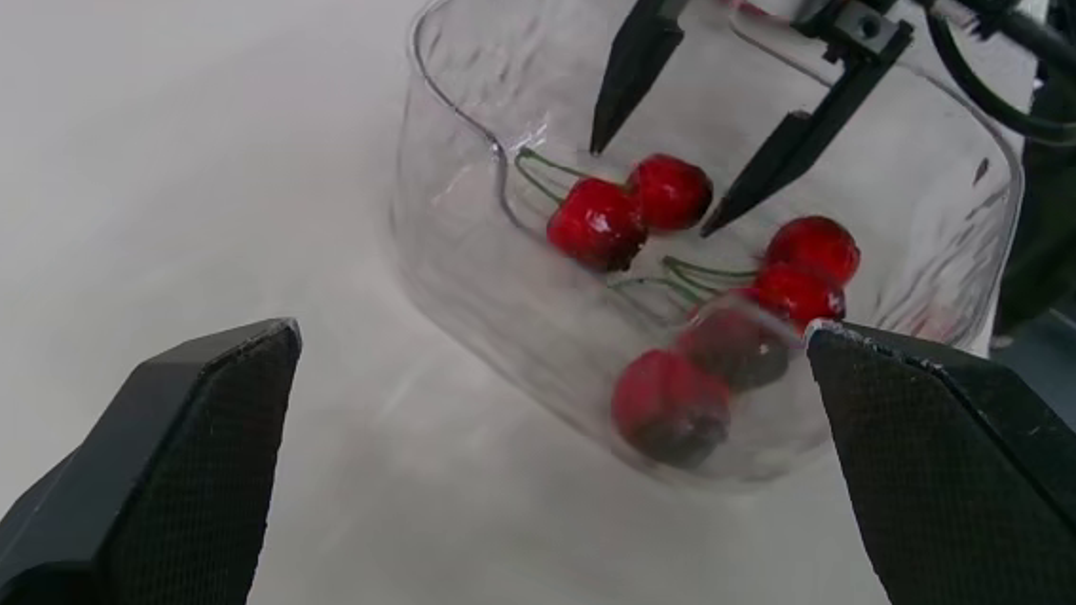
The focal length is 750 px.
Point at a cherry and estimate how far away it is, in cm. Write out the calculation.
Position in the image: (672, 192)
Endpoints: (652, 156), (691, 224)
Apparent size = √((691 − 652)² + (224 − 156)²) = 78 px
Physical size ≈ 2.7 cm
Distance = focal length × physical size / apparent size = 750 × 2.7 / 78 = 26.0 cm
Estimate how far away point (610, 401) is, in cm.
22.5
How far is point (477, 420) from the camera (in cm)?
21.1
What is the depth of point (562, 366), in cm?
22.9
